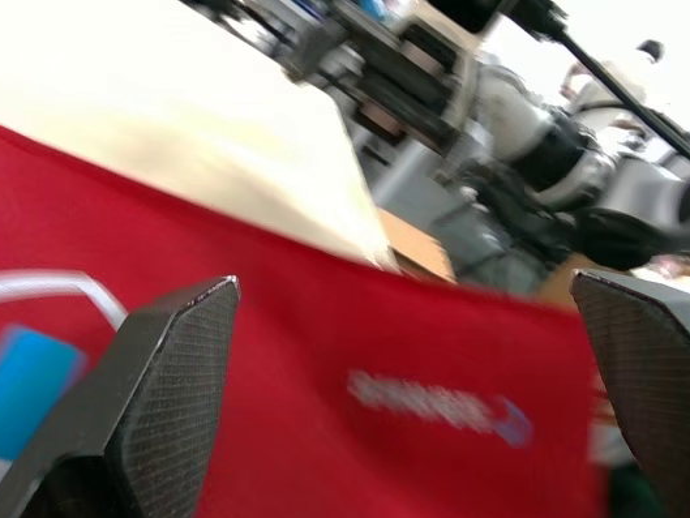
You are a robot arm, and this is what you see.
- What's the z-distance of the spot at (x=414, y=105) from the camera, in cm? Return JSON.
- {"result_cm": 26.0}
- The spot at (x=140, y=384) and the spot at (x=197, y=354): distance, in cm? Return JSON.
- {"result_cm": 1.8}
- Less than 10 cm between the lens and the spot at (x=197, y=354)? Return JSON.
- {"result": true}
